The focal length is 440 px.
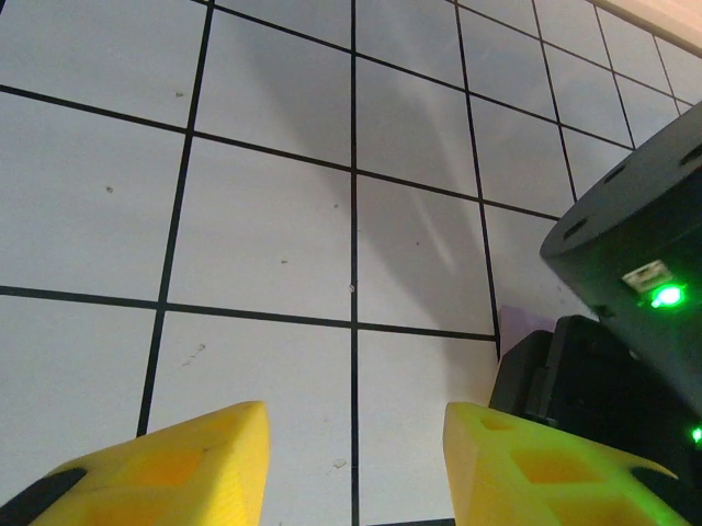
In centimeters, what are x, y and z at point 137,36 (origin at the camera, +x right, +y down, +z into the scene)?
(-12.2, -13.2, 24.8)

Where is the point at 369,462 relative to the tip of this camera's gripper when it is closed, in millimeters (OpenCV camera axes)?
(9, 66, 124)

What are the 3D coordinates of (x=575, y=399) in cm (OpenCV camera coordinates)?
(8.7, 5.2, 16.6)

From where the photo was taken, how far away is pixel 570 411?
0.543 ft

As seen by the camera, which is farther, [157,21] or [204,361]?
[157,21]

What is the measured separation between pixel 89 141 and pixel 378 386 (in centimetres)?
19.6

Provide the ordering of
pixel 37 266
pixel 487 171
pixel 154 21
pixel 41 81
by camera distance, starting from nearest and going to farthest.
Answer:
pixel 37 266 < pixel 41 81 < pixel 154 21 < pixel 487 171

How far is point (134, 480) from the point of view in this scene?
2.55 inches

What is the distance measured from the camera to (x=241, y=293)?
22.2 cm

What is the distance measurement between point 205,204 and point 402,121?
154mm

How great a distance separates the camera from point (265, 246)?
236 mm

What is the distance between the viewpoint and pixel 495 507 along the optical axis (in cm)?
6.4

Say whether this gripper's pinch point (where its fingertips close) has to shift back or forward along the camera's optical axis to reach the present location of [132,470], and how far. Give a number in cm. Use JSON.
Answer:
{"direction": "back", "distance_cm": 2.8}

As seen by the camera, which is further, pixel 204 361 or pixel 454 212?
pixel 454 212

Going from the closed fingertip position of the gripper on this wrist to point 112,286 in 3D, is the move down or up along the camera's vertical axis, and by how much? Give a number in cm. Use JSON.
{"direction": "up", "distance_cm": 2.4}

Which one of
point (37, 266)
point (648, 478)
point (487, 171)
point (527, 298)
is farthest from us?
point (487, 171)

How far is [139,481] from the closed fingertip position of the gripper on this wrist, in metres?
0.043

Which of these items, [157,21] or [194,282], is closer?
[194,282]

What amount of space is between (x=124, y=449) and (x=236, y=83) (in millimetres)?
242

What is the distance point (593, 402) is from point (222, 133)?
22.7cm

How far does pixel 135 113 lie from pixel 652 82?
1.753ft

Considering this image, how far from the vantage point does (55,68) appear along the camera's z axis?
0.730 feet

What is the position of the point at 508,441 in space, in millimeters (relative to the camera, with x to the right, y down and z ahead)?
(27, 29, 72)

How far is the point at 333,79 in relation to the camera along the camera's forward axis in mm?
296

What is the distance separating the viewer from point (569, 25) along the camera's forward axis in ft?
1.482

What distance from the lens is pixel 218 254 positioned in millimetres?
224

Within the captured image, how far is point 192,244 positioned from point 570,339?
17.9 cm
